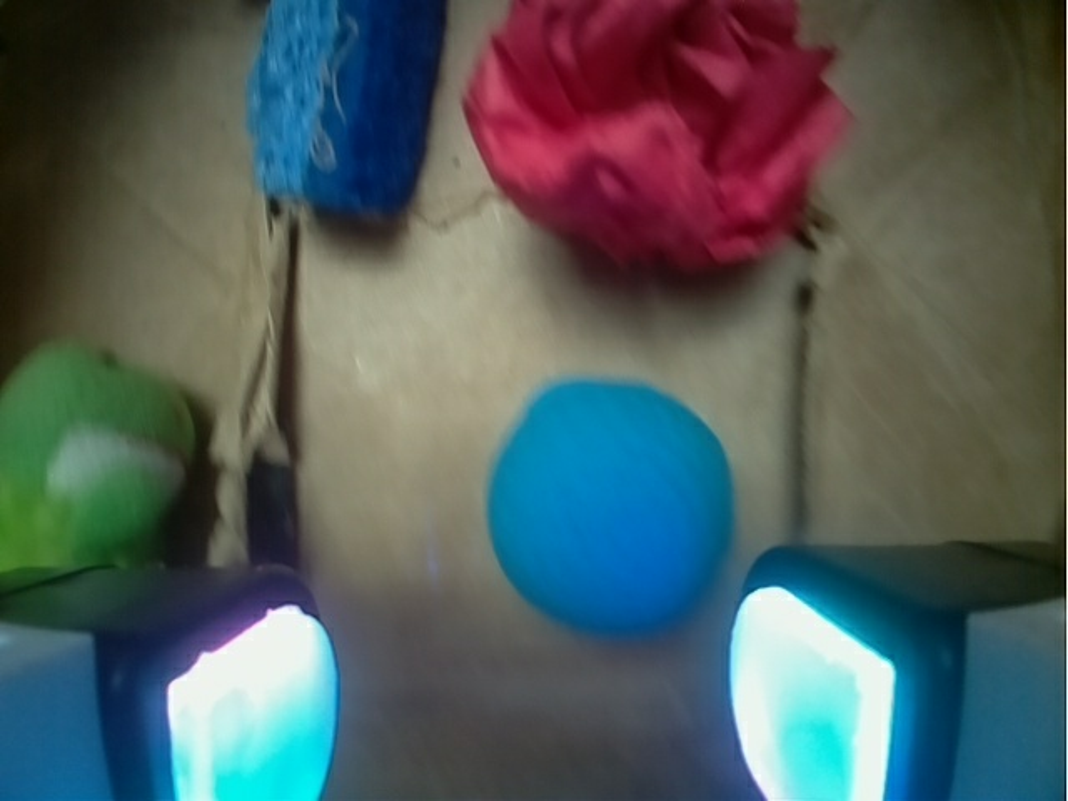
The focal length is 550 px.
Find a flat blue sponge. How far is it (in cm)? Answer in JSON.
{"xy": [341, 100], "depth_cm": 8.9}
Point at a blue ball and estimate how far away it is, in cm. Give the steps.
Pixel: (611, 506)
Opposite edges: (555, 618), (666, 395)
Span in the image = √((666 − 555)² + (618 − 395)²) = 249 px
Real span ≈ 3.8 cm
Depth = focal length × real span ÷ span in the image = 550 × 3.8 ÷ 249 = 8.4 cm
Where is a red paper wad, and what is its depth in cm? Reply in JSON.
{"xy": [659, 115], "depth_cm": 7.0}
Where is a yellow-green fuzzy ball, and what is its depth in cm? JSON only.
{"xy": [84, 451], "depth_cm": 8.2}
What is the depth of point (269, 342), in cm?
10.6
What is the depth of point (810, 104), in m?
0.077
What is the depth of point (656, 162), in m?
0.068
